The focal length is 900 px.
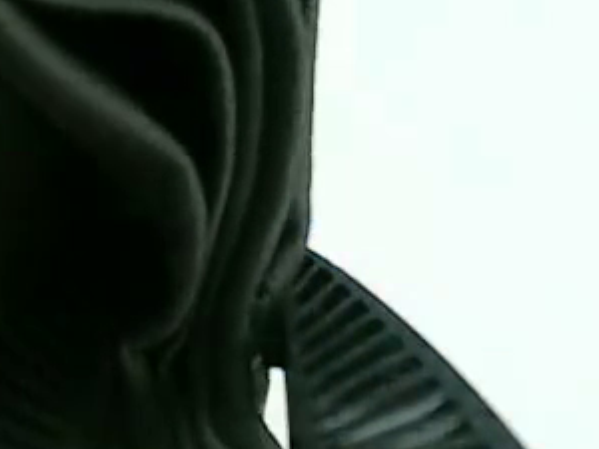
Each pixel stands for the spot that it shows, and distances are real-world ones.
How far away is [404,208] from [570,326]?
67 millimetres

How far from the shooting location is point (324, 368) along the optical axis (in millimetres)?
104

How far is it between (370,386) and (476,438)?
0.042 feet

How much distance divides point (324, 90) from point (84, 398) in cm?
15.1

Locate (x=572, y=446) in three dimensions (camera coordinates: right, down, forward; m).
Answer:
(0.079, 0.063, 0.276)

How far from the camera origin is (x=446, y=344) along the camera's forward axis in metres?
0.255

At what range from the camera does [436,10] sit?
25.7 centimetres

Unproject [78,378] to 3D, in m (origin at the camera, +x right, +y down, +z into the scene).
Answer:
(-0.025, 0.017, 0.103)

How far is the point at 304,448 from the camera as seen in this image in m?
0.092

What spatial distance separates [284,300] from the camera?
11.7 cm

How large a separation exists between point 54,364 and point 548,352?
0.651 ft

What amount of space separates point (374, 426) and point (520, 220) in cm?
18.5

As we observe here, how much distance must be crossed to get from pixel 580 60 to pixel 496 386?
104 mm

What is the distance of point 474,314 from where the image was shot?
0.261m

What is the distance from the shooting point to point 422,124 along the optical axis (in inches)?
9.98

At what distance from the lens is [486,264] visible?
263mm

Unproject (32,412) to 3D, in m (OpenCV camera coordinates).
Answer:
(-0.028, 0.020, 0.096)

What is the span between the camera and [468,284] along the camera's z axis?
0.260 metres
